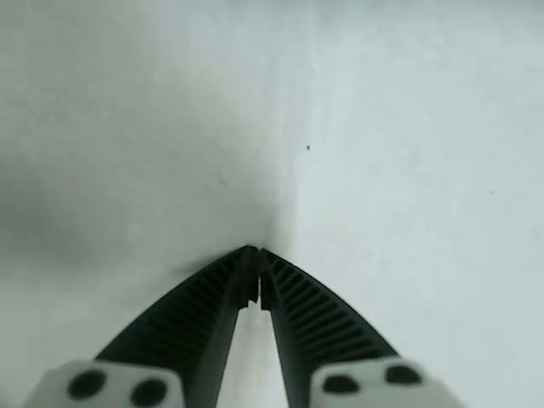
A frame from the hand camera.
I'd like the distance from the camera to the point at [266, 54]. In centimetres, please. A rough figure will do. Maybe 12 cm.
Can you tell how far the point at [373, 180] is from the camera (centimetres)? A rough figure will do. It's roughly 14 cm from the lens.
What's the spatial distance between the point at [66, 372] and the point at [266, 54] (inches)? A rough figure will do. They're about 4 in apart.
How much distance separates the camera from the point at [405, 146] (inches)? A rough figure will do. About 5 in.
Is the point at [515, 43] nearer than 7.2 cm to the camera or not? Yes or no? No.
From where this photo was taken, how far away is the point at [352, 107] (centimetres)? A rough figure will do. It's about 13 cm away.
